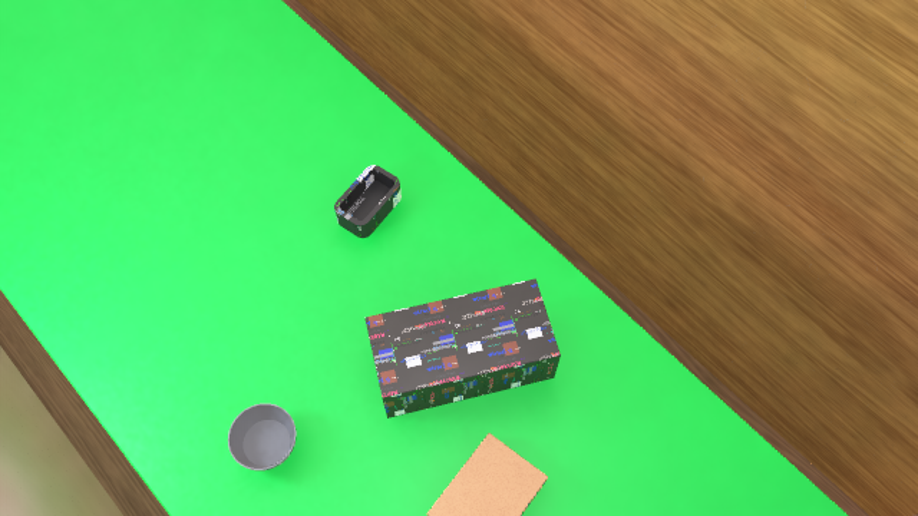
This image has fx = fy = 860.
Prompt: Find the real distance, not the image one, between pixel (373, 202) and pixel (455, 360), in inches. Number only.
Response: 11

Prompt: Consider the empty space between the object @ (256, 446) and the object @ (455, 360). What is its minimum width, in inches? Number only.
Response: 4

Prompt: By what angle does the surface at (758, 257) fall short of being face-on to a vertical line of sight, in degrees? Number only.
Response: 90

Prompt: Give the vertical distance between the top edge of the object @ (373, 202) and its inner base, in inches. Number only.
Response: 1

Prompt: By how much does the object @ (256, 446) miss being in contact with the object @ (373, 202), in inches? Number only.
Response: 10

